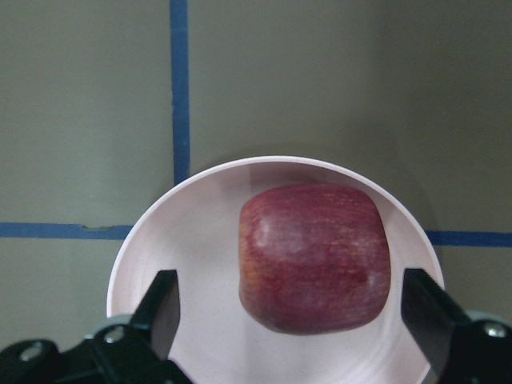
Question: For a two-finger grasp, how wide is the apple seen at column 315, row 266?
[A] 5.6in
[B] 26.5in
[C] 12.2in
[D] 2.6in
Answer: D

Question: What distance is the bowl seen at column 187, row 232 from the camera at?
[A] 16.8in
[B] 8.8in
Answer: B

Question: Report the depth value at the apple seen at column 315, row 266.
[A] 2.2in
[B] 6.0in
[C] 1.4in
[D] 3.7in
Answer: B

Question: Next, the distance between the bowl seen at column 187, row 232 and the apple seen at column 315, row 266.
[A] 3.8in
[B] 6.2in
Answer: A

